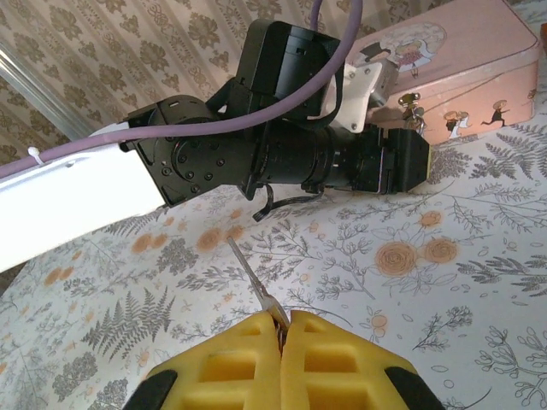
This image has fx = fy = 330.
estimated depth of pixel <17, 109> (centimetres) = 81.6
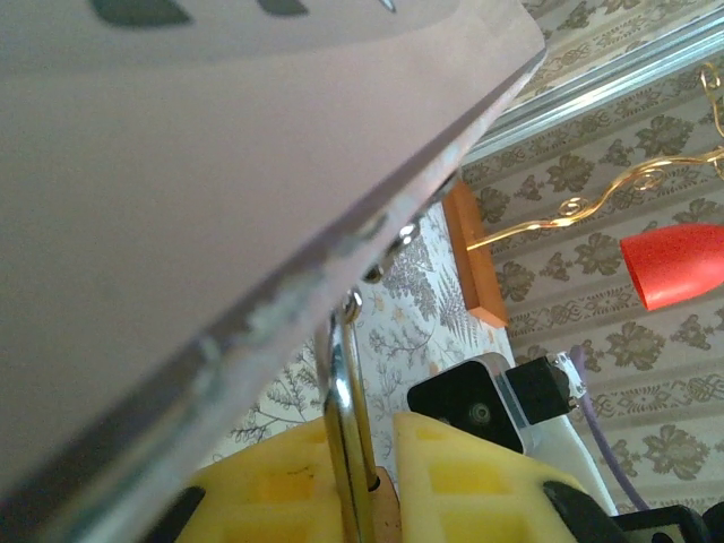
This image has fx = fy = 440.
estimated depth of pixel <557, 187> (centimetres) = 71.5
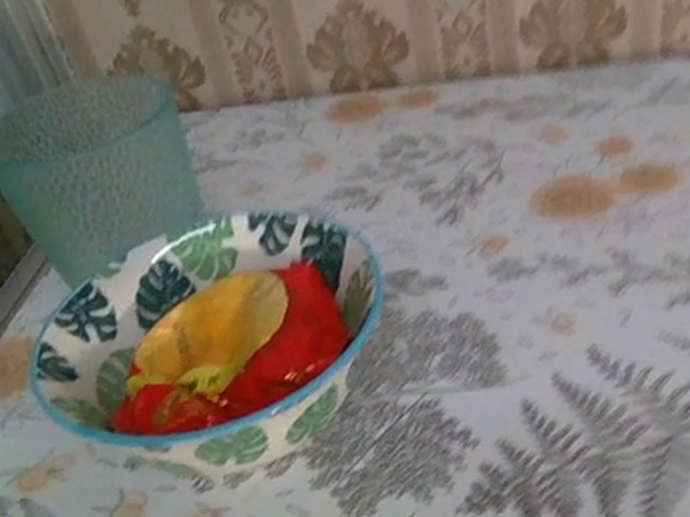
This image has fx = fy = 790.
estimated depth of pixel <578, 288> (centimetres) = 33.1
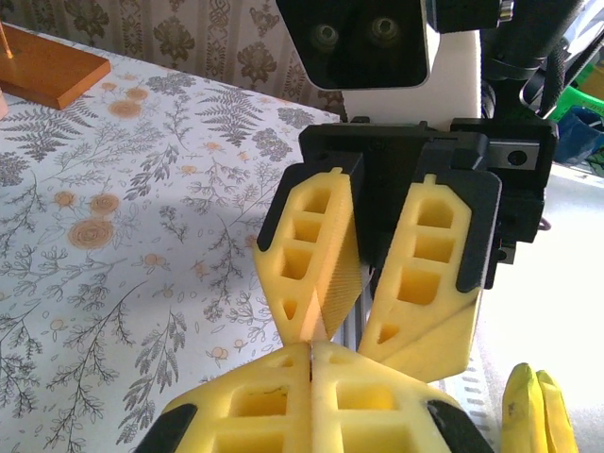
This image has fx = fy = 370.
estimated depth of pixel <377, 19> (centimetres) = 10.3
